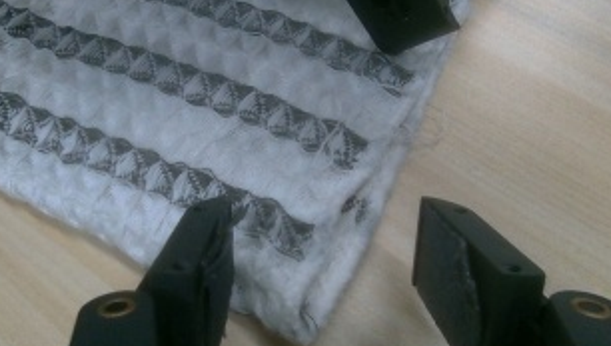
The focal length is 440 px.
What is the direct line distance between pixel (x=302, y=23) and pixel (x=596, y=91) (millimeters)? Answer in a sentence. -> The real-world distance between pixel (x=302, y=23) and pixel (x=596, y=91) is approximately 102 mm.
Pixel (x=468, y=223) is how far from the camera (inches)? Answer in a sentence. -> The z-distance from the camera to pixel (x=468, y=223) is 3.3 in.
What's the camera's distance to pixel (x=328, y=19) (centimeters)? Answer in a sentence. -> Pixel (x=328, y=19) is at a depth of 16.0 cm.
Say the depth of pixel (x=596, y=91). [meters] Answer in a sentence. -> From where the picture was taken, pixel (x=596, y=91) is about 0.151 m away.
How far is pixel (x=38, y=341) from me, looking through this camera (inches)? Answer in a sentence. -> Pixel (x=38, y=341) has a depth from the camera of 4.2 in.
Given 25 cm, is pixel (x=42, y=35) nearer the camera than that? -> yes
